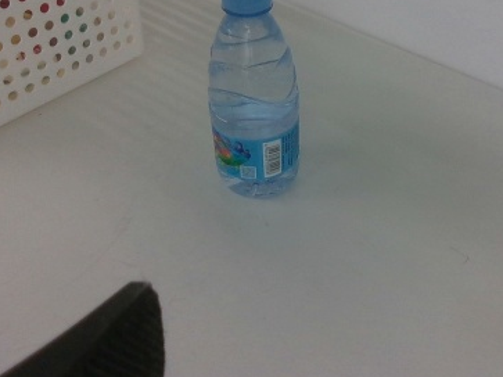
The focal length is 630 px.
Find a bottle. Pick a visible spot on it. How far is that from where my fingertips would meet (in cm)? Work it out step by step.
Where the fingertips would meet: pixel (353, 324), depth ≈ 11.9 cm
Bottle: pixel (252, 82), depth ≈ 41.1 cm
Ahead = object depth − fingertip depth = 41.1 − 11.9 = 29.2 cm
Right of the fingertips ≈ -5.0 cm
Down from the fingertips ≈ -8.1 cm
Total distance = √(ahead² + right² + down²) = √(29.2² + (-5.0)² + (-8.1)²) = 30.7 cm
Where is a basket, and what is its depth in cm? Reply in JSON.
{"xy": [6, 24], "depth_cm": 50.2}
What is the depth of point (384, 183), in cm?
50.9
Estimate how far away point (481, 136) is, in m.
0.56
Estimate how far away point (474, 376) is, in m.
0.37
